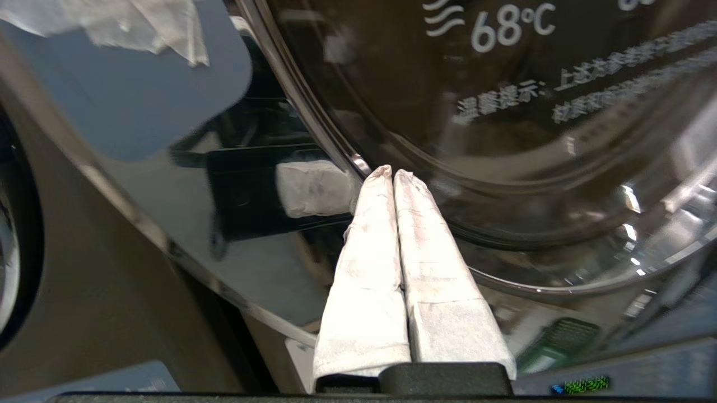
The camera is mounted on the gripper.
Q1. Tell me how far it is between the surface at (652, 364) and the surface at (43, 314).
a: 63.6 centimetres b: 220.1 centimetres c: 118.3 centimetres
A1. a

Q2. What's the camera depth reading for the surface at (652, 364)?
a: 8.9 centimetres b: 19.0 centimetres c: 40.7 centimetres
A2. c

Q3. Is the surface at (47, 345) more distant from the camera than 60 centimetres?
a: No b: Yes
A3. a

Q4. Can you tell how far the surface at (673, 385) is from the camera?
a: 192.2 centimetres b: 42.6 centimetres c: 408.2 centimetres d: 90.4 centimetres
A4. b

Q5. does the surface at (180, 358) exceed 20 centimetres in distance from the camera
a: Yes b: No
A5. a

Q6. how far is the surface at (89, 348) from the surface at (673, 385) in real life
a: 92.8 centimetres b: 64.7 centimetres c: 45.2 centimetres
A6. b

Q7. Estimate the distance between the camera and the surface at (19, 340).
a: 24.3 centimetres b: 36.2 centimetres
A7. b

